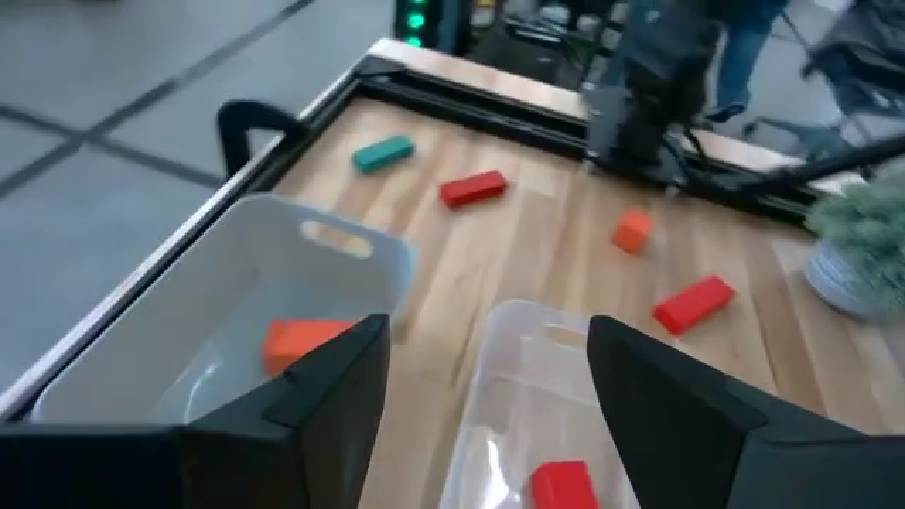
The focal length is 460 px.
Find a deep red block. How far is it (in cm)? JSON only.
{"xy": [560, 478], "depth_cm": 28.5}
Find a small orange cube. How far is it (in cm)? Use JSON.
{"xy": [632, 228], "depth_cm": 47.7}
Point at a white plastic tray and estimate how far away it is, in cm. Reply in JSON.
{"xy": [171, 362], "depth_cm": 30.5}
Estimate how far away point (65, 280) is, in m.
1.28
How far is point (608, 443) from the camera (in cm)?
34.2
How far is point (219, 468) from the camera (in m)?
0.04
